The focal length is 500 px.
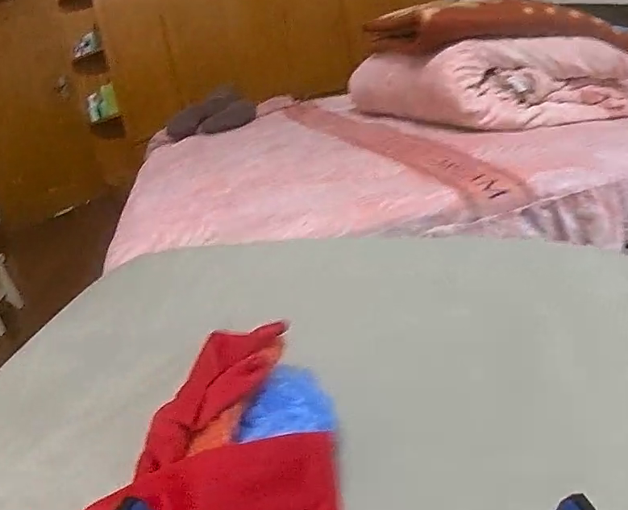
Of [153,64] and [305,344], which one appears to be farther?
[153,64]

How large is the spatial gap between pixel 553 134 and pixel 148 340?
0.975 meters

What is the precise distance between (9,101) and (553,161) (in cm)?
365.0

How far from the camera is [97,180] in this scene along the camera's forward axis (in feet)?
11.315

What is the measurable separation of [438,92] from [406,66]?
152mm

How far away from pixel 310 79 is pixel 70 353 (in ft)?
9.970

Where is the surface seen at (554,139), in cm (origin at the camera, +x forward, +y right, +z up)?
(97.8, 51.2, 27.7)

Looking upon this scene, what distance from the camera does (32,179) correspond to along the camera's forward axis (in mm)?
3317

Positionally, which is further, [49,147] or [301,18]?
[49,147]

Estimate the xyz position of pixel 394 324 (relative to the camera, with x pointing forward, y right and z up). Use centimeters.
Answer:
(34.6, 5.7, -4.9)

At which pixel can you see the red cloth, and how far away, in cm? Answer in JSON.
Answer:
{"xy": [242, 508], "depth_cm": 18.9}

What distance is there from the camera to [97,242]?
2538 millimetres

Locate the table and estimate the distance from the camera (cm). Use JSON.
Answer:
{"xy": [516, 363], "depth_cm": 28.3}

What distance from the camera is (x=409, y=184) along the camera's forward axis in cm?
82.6

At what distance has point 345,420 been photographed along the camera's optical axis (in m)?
0.269

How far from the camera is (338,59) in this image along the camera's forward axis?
3.159 m

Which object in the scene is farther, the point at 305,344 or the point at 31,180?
the point at 31,180

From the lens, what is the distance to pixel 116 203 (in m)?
3.217

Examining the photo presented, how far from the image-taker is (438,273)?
39.7 cm
